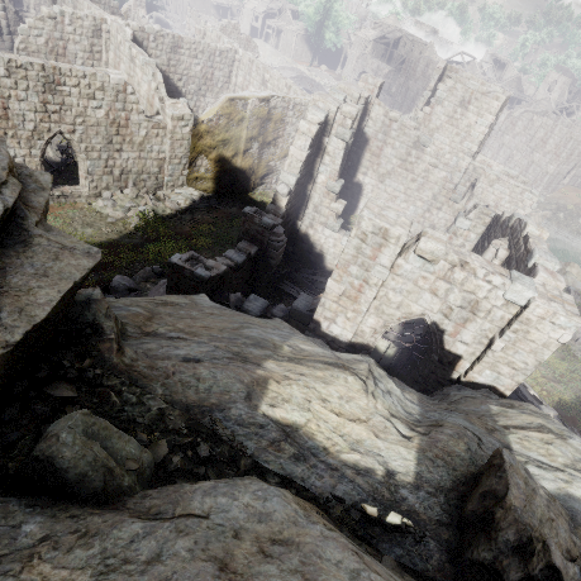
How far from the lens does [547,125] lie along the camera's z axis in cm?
5002

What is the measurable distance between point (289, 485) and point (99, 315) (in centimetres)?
355

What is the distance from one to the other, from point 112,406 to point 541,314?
31.0ft

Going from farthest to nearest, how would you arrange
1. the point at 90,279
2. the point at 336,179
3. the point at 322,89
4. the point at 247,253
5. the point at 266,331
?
the point at 322,89
the point at 336,179
the point at 90,279
the point at 247,253
the point at 266,331

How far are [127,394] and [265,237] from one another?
1291 cm

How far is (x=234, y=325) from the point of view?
758 centimetres

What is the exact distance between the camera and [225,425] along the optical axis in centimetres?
493

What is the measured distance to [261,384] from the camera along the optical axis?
5.54 metres

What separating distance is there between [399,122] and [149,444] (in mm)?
27066

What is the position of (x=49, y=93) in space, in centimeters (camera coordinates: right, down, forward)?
(-1048, -855, 1966)

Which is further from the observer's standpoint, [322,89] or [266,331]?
[322,89]

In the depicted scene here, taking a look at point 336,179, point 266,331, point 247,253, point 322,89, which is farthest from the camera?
point 322,89

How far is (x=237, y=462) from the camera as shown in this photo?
14.9 feet

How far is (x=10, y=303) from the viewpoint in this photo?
4.06 m

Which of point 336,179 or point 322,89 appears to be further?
point 322,89

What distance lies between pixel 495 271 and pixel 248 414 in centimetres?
775

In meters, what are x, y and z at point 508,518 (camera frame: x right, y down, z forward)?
(2.37, 2.48, 4.02)

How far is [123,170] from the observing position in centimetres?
2354

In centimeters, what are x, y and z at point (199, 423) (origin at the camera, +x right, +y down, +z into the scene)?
(-108, 160, 481)

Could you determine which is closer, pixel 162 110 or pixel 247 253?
pixel 247 253

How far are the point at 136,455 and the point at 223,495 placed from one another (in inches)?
36.3

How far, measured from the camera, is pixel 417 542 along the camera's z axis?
4.23 metres

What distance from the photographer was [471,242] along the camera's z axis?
19.3 m
